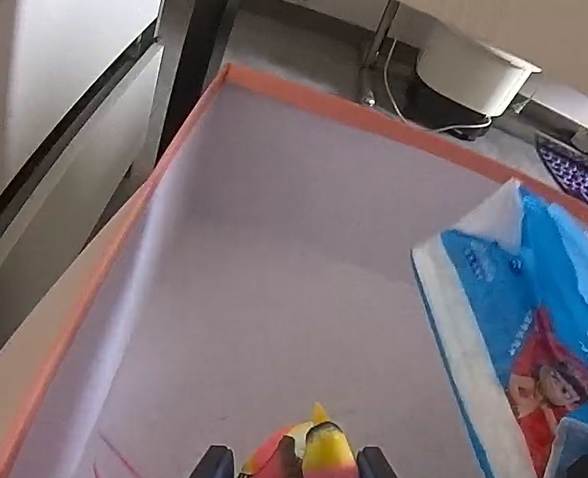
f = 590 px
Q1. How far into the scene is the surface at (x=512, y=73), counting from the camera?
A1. 147.7 centimetres

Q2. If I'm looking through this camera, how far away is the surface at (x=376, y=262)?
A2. 42.0 centimetres

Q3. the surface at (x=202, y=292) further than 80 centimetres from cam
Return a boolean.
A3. False

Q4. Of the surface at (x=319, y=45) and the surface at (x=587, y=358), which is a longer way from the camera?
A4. The surface at (x=319, y=45)

